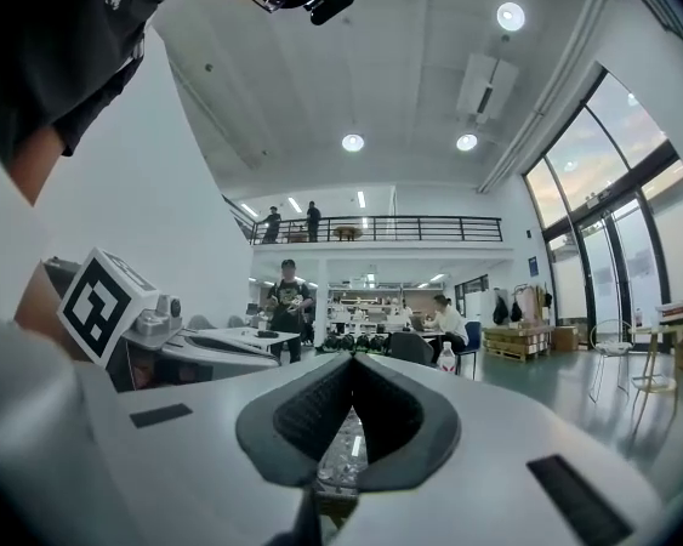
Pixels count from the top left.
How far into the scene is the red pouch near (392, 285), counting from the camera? This image doesn't seem to have a red pouch in it.
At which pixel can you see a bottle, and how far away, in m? (448, 358), 0.67 m
